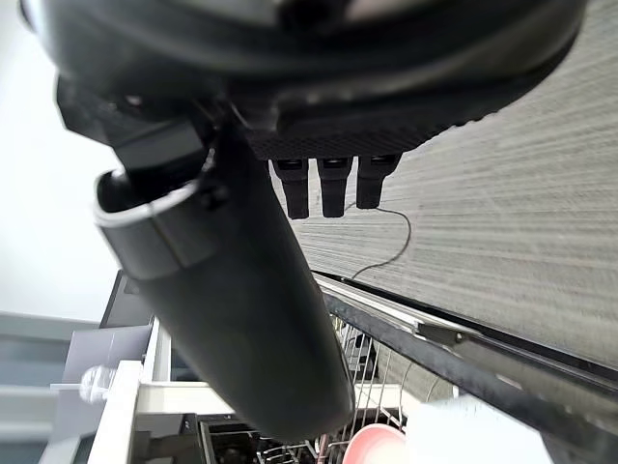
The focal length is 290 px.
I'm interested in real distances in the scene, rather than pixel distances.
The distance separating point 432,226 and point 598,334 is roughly 47.6 centimetres.
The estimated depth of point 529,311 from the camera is 63.8 centimetres.
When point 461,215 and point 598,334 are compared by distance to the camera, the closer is point 598,334.
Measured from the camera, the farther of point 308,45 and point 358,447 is point 358,447.
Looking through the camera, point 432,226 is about 92.8 centimetres away.
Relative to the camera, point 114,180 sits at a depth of 5.2 centimetres.
